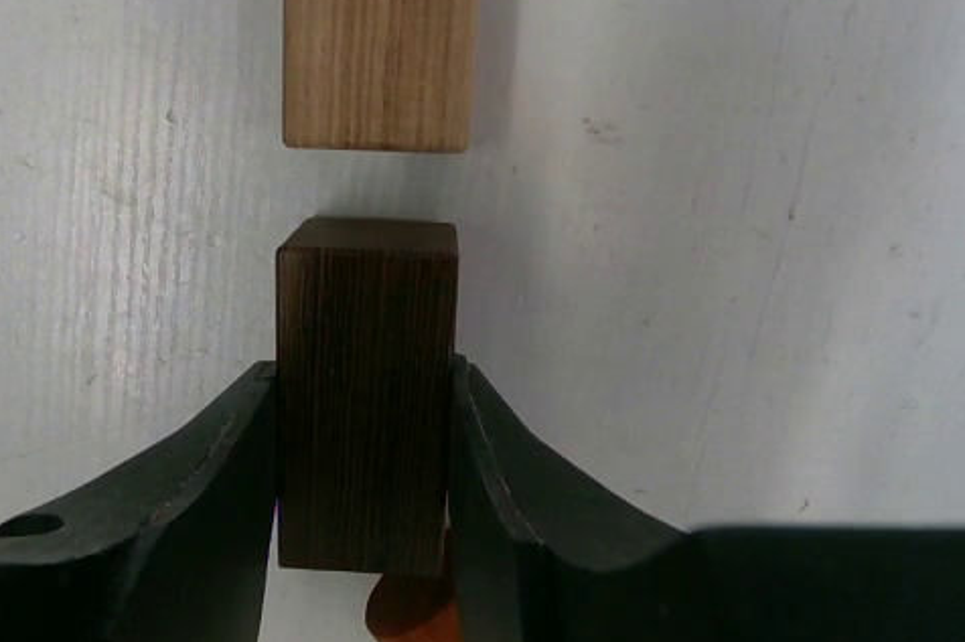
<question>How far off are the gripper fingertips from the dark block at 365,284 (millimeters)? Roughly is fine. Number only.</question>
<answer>28</answer>
